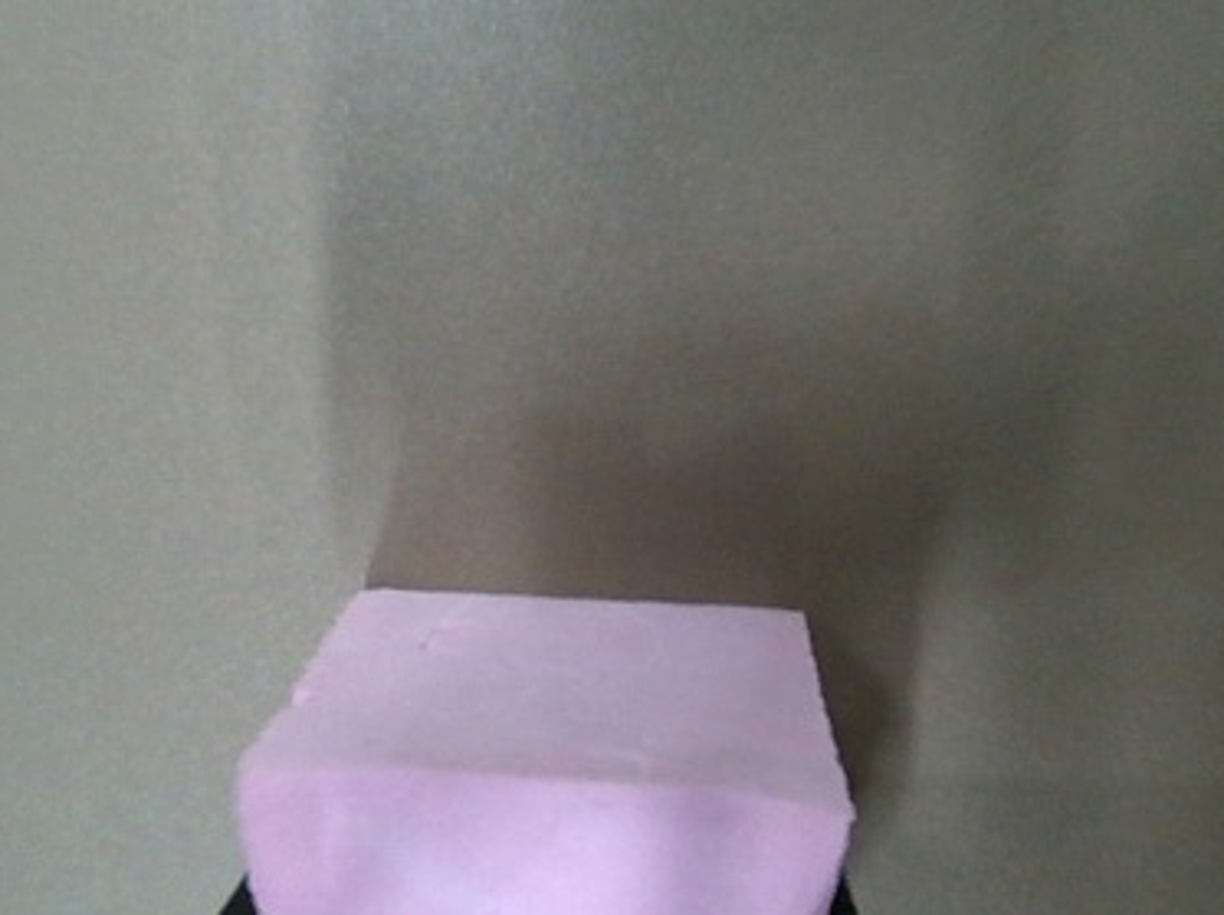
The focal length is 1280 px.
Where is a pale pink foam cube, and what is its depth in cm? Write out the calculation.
Location: (539, 893)
Edges: (257, 911), (828, 911)
Span in the image = 828 - 257 = 571 px
Physical span ≈ 5.9 cm
Distance = focal length × physical span / span in the image = 1280 × 5.9 / 571 = 13.2 cm
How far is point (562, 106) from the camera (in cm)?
16.6
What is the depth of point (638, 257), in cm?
16.9
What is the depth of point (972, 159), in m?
0.164
